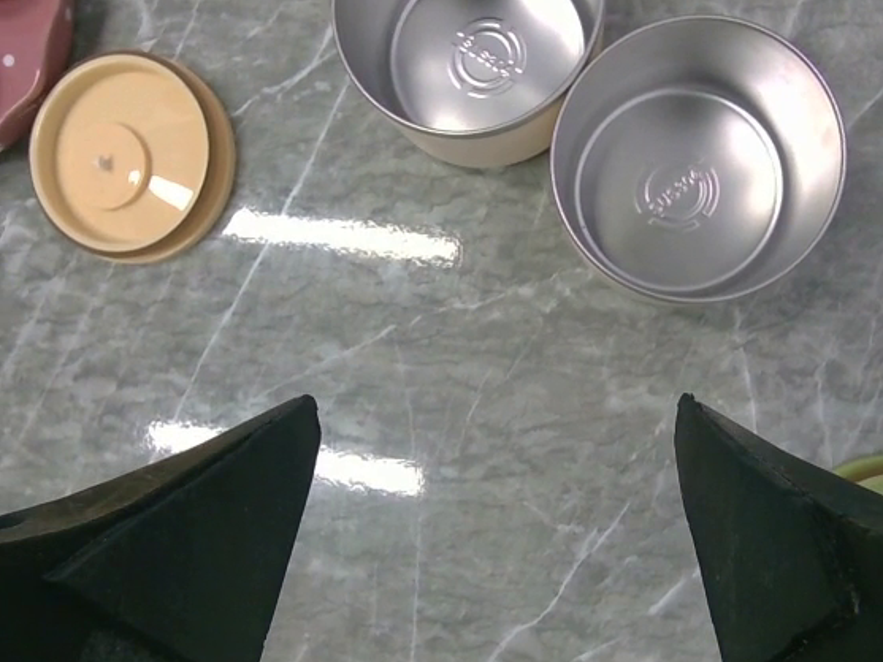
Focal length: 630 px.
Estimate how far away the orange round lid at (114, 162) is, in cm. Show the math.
Real size ≈ 10.3 cm
Endpoints: (76, 240), (162, 67)
Size in the image = √((162 - 76)² + (240 - 67)²) = 193 px
Depth = focal length · real size / size in the image = 630 · 10.3 / 193 = 33.6 cm
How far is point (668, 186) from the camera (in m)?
0.30
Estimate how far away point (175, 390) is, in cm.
34.4
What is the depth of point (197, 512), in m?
0.09
